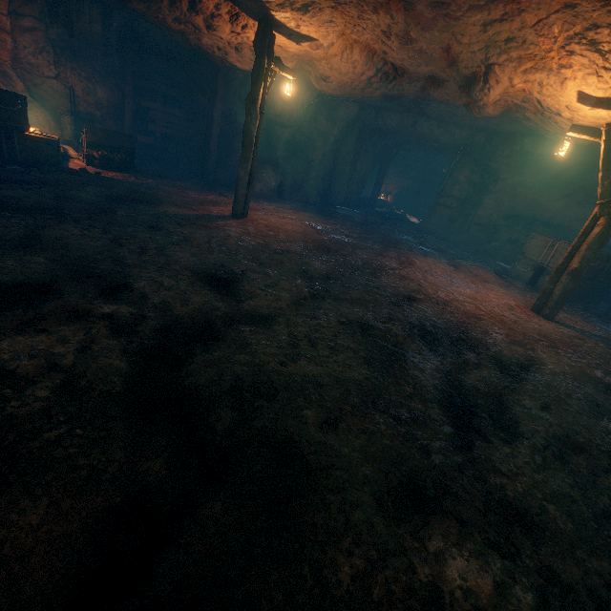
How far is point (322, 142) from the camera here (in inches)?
618

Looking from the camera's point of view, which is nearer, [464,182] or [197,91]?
[197,91]

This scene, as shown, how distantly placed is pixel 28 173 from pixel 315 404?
30.6 ft

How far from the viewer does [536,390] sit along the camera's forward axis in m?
4.24

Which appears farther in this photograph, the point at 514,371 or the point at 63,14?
the point at 63,14

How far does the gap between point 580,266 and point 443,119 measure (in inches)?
412

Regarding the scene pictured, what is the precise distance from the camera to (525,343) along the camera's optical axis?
5984 millimetres

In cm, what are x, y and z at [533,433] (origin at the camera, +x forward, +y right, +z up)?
(345, 257, -145)

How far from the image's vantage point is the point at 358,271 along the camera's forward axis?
7477mm

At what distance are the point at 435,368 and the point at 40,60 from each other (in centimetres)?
1643

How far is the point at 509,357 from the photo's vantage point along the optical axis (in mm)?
5281

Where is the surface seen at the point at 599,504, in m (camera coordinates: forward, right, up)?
(2.80, 2.70, -1.83)

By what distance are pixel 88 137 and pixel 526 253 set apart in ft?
52.0

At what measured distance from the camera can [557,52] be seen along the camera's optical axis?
19.9 feet

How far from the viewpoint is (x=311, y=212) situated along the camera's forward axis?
1386 cm

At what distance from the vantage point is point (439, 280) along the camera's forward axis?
27.8 feet

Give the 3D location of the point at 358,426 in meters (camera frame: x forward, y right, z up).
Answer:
(2.90, 0.50, -1.15)

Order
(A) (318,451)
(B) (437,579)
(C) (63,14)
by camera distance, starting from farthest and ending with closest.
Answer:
(C) (63,14) → (A) (318,451) → (B) (437,579)

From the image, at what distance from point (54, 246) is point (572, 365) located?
28.7 ft

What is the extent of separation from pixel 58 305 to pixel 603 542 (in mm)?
5510

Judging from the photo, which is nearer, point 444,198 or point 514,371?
point 514,371

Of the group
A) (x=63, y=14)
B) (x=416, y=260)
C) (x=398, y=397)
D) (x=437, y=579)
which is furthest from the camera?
(x=63, y=14)

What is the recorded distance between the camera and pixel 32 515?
1645 millimetres
